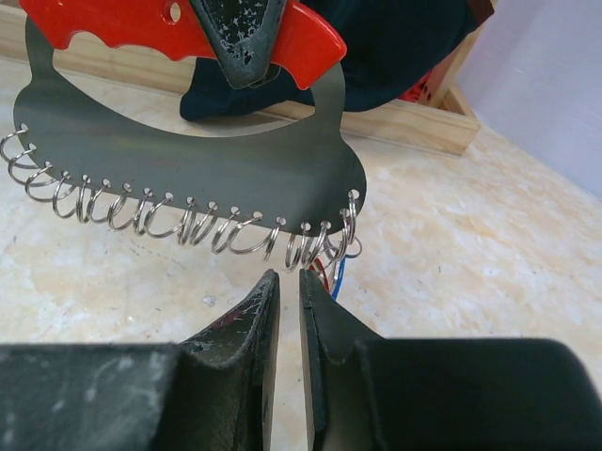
Please compare point [416, 178] and point [389, 320] and say which is nearer to the camera. Reply in plain English. Pretty sure it's point [389, 320].
How long would a straight line from point [185, 327] to point [389, 320] be? Reply in plain English. Around 15.0 centimetres.
Quick one: how much further out is point [569, 243] than point [185, 327]? Reply in plain English. 17.5 centimetres.
farther from camera: point [429, 287] or point [126, 358]? Reply in plain English. Point [429, 287] sits farther back.
distance camera point [426, 23]
Reply in plain English. The depth is 33.6 centimetres.
need distance point [426, 23] to point [416, 178]
Reply in plain English. 16.3 centimetres
